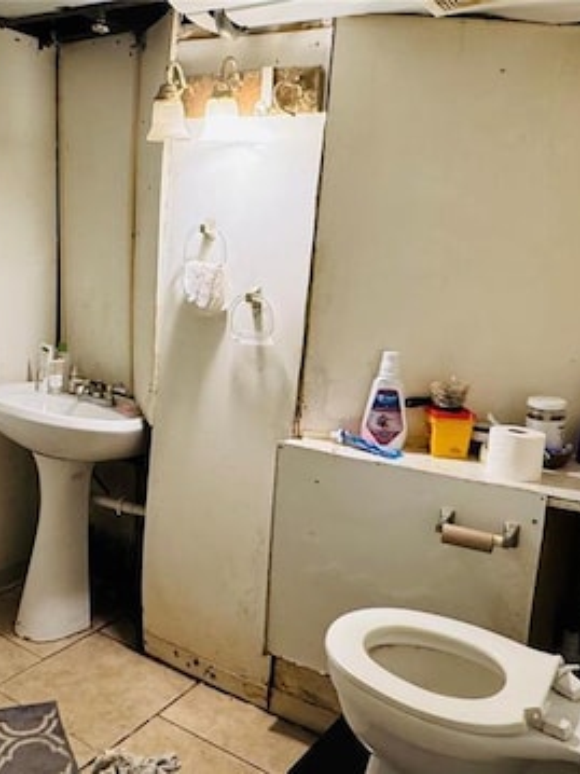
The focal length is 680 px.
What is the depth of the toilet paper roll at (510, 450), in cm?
147.3
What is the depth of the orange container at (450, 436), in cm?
164.2
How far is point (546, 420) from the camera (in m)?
1.571
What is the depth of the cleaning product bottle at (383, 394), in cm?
166.3
